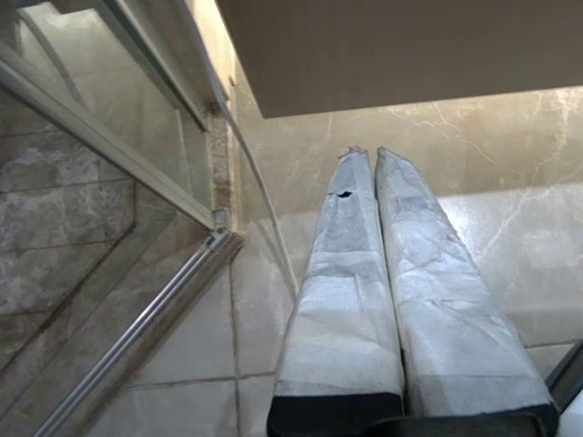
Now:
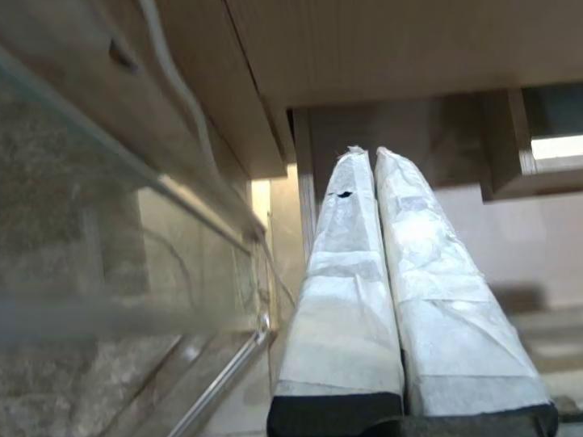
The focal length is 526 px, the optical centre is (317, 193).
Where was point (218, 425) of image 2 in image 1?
[155, 367]
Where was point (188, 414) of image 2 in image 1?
[112, 351]
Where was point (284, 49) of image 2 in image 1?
out of view
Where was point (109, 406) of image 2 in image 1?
[3, 342]
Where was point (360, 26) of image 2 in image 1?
out of view
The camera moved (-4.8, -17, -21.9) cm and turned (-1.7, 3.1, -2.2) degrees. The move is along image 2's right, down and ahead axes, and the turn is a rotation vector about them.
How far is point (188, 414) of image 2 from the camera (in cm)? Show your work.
Match in image 1: (112, 351)
Lens distortion: small
Corrected for the turn = (112, 351) rotated by (1.7, -3.1, 2.2) degrees = (75, 329)
Shift in x = 75 − 188 = -113 px
Pixels from centre = 75 − 317 = -242 px
Depth = (focal length × move right − pixels from centre × move ahead) ÷ shift = (526 × (-4.8) − (-242) × (-21.9)) ÷ (-113) = (-2524.8 − 5299.8) ÷ (-113) = -7824.6 ÷ (-113) = 69.2 cm
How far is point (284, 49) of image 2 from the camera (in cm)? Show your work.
Match in image 1: out of view, so can't triangulate
Depth ≈ 36.3 cm
